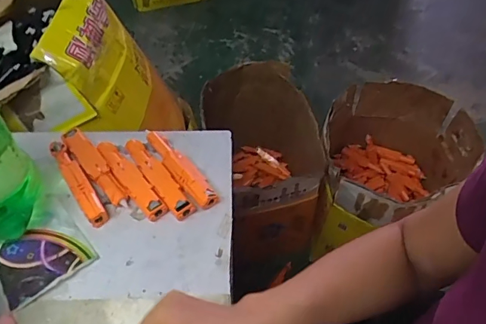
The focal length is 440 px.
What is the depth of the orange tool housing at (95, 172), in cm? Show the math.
Edge pixels: (69, 131), (121, 202)
Actual size ≈ 10.0 cm
Size in pixels = √((121 - 69)² + (202 - 131)²) = 88 px
Distance = focal length · actual size / size in pixels = 440 · 10.0 / 88 = 50.0 cm
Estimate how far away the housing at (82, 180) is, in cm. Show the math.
Edge pixels: (54, 141), (102, 225)
Actual size ≈ 10.7 cm
Size in pixels = √((102 - 54)² + (225 - 141)²) = 97 px
Distance = focal length · actual size / size in pixels = 440 · 10.7 / 97 = 48.5 cm
